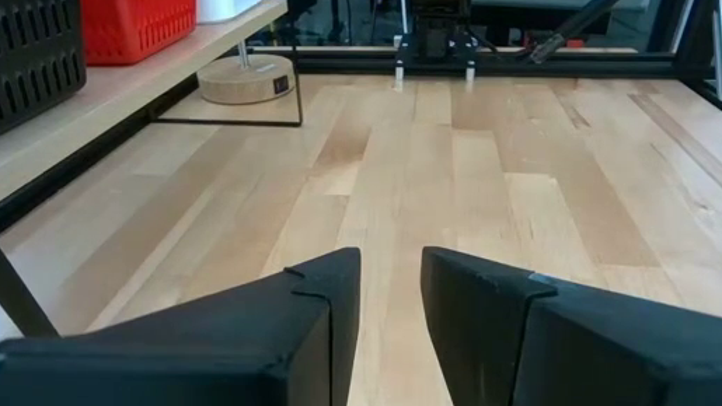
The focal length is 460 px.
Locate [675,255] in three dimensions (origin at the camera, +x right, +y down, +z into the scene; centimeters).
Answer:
(25.7, 4.3, 37.5)

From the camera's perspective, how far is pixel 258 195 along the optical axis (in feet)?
1.540

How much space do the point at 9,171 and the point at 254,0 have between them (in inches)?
11.53

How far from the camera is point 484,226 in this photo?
416mm

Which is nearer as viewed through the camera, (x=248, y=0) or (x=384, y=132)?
(x=248, y=0)

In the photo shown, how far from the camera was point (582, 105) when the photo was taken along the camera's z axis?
0.686 meters

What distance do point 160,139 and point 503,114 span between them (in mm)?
481

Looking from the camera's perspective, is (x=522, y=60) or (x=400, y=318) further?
(x=522, y=60)

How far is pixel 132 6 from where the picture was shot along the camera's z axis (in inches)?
11.00

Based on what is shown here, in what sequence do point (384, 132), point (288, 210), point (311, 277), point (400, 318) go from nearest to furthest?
point (311, 277) → point (400, 318) → point (288, 210) → point (384, 132)

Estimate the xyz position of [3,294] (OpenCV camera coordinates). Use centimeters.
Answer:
(-15.2, 3.9, 18.8)

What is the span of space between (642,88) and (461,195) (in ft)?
1.618

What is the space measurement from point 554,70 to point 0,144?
791 millimetres

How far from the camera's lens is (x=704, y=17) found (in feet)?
2.202

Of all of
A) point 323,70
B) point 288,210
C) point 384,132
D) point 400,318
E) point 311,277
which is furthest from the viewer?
point 323,70

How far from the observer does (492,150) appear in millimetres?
551

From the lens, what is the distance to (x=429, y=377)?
11.01 inches

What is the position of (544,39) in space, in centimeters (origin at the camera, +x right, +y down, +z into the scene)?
(30.5, -27.2, 75.3)

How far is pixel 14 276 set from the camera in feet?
0.624

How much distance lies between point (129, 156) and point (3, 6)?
0.398 meters

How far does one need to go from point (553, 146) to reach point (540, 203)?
0.143m

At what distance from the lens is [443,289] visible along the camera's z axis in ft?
0.306

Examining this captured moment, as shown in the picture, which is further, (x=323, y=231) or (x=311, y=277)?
(x=323, y=231)
